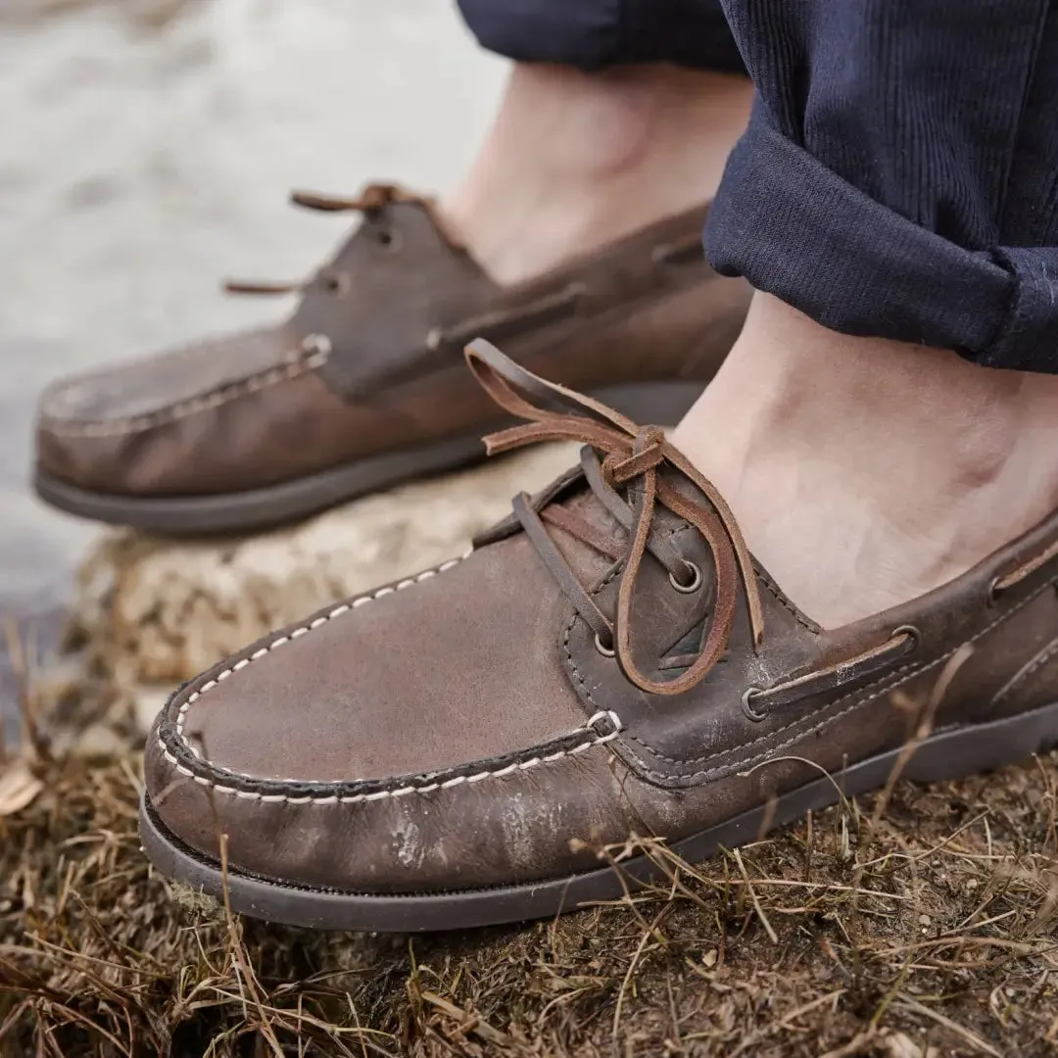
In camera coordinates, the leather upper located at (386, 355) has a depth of 56.7 centimetres.
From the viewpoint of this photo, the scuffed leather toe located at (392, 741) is 43.5 centimetres away.
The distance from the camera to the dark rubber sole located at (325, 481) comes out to 58.8 centimetres.
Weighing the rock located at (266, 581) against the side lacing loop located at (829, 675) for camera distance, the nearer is the side lacing loop.
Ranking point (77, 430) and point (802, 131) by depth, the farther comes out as point (77, 430).
